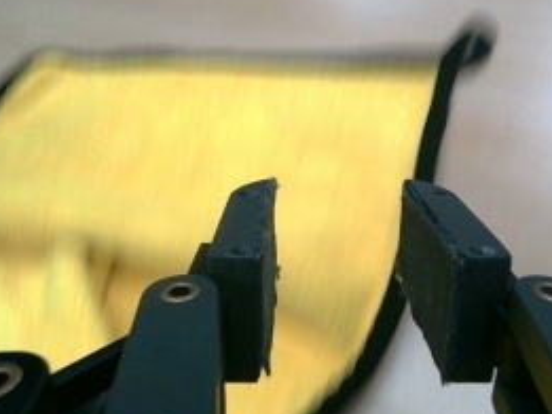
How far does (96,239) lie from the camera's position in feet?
0.793

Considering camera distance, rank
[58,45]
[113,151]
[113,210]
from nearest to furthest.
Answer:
[113,210] → [113,151] → [58,45]

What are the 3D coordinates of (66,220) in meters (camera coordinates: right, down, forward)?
(-0.111, 0.007, 0.252)

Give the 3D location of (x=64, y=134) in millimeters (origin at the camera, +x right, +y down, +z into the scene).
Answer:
(-141, -49, 314)

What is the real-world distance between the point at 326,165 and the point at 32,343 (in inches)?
6.54

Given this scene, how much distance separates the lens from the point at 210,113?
0.293m

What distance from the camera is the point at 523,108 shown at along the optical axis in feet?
0.790

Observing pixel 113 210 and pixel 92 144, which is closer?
pixel 113 210

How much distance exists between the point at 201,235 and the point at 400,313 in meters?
0.103

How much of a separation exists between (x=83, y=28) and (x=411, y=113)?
29.4cm

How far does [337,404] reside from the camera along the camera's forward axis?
178mm

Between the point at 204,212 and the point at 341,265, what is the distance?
7.9cm

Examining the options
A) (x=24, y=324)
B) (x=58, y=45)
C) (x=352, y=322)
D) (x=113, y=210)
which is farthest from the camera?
(x=58, y=45)

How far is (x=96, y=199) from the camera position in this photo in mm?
263

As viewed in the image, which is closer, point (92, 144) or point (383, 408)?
point (383, 408)

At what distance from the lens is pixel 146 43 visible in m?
0.359

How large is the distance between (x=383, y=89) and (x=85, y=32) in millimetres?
265

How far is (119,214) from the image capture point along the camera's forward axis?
0.825ft

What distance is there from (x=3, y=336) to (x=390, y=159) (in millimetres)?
210

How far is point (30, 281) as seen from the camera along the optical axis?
0.242 metres

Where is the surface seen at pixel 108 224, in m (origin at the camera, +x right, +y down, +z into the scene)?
(-0.087, 0.009, 0.246)

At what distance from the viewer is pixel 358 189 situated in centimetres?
23.4

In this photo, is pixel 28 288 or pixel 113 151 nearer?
pixel 28 288
